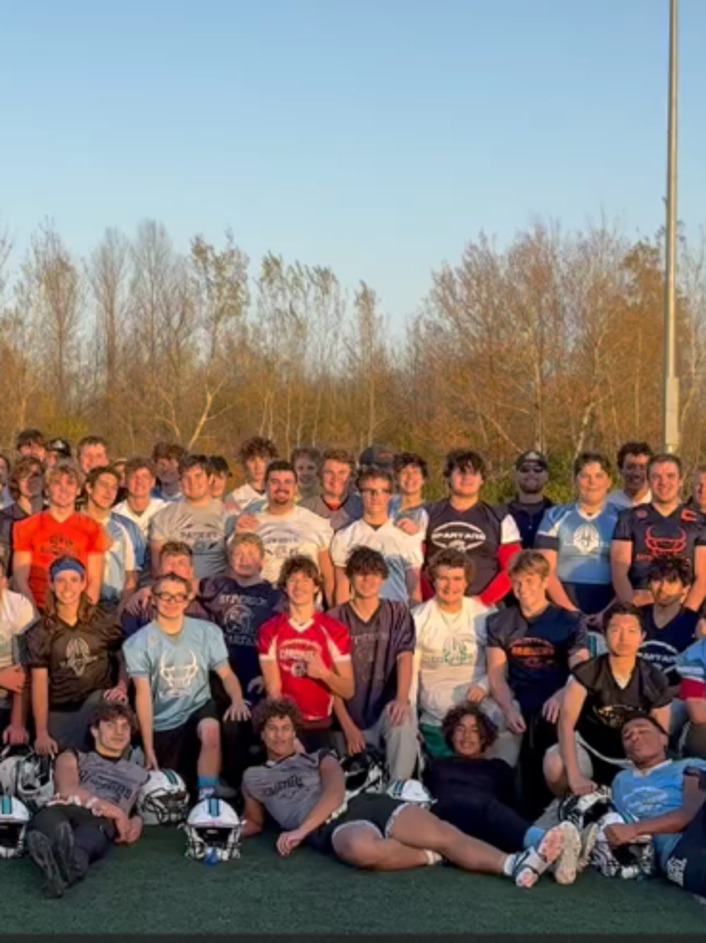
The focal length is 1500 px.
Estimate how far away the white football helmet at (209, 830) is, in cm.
634.0
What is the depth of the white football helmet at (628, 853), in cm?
600.0
